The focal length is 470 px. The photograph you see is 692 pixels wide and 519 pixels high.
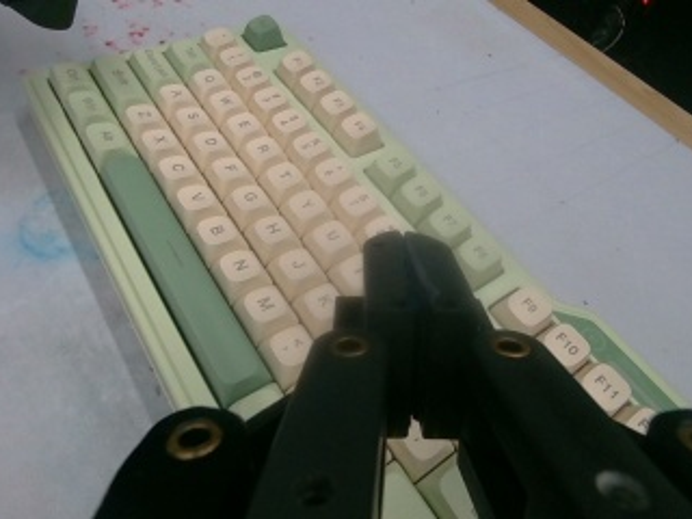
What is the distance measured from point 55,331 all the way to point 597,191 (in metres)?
0.299

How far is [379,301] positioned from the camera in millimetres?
85

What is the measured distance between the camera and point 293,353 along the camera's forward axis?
0.517 feet

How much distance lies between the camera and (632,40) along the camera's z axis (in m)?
1.591

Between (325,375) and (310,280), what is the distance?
0.363 feet

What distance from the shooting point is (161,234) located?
0.588 ft

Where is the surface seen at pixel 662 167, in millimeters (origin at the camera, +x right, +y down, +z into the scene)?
(223, -65, 320)

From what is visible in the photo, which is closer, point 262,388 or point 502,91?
point 262,388

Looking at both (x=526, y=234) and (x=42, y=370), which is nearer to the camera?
(x=42, y=370)

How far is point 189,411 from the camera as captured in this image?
64 millimetres

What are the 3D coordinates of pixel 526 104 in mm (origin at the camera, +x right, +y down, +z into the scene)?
(132, -113, 338)

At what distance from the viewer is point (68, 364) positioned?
0.173m

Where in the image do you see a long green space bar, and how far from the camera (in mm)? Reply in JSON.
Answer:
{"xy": [171, 269], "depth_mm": 171}

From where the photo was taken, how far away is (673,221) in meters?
0.285

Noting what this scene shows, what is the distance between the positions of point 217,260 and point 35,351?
0.237 feet

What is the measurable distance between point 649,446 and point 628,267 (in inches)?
9.04

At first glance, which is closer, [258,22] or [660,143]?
[258,22]

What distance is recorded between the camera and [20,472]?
15.1cm
